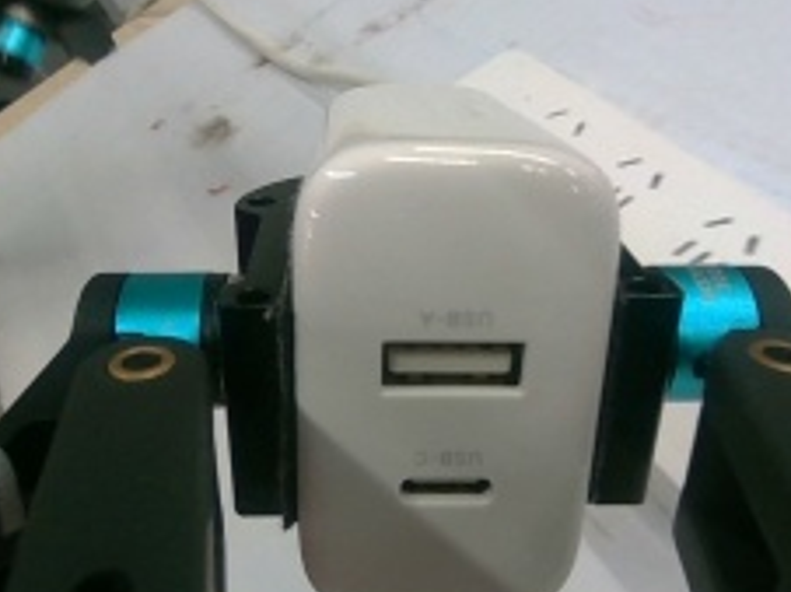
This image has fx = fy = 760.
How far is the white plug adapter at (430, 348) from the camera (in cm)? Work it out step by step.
True size ≈ 3.3 cm
Edges: (295, 348), (603, 348)
Apparent size = 603 - 295 = 308 px
Depth = focal length * true size / apparent size = 760 * 3.3 / 308 = 8.1 cm
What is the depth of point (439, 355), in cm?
8.2
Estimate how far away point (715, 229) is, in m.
0.242
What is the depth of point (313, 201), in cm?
7.8
